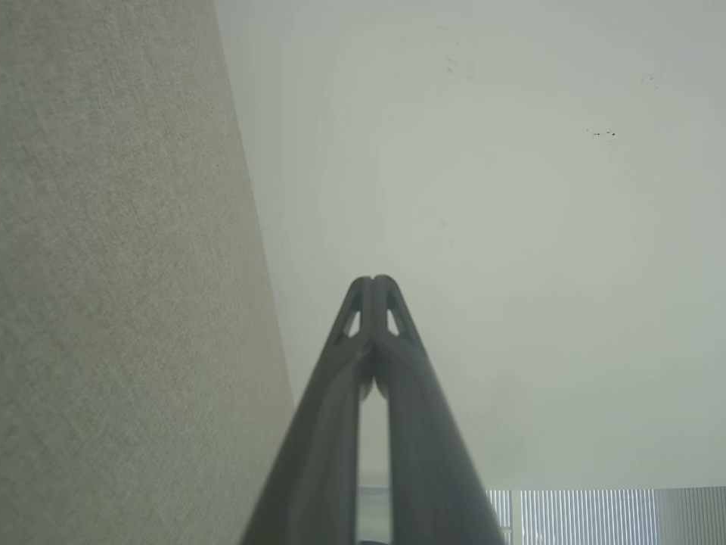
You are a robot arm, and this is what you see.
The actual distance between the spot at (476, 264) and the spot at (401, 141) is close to 25.0 cm.
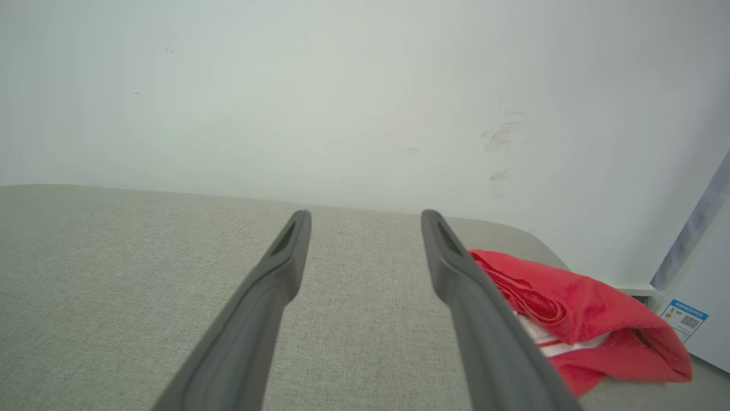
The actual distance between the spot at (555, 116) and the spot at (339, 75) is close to 47.9 cm.
